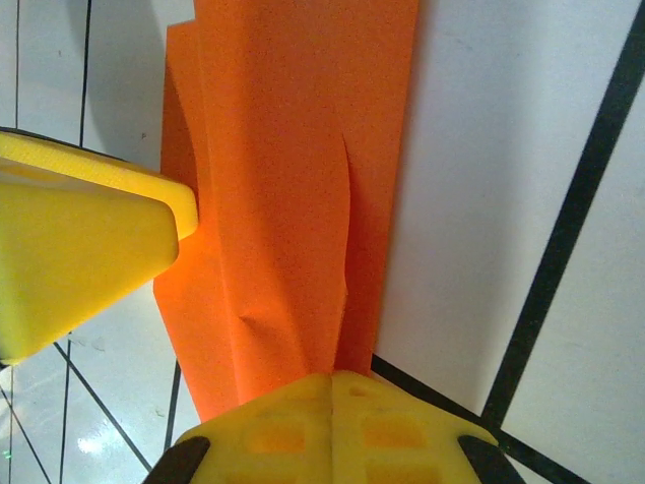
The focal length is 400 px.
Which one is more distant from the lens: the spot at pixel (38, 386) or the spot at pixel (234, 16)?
The farther one is the spot at pixel (38, 386).
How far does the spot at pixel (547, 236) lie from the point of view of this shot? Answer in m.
Close to 0.068 m.
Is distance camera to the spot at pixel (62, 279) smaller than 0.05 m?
No.
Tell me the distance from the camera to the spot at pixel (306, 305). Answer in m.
I'd estimate 0.098 m.
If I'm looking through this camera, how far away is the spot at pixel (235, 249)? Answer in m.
It's about 0.110 m away.
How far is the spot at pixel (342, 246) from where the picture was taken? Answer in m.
0.092 m from the camera.
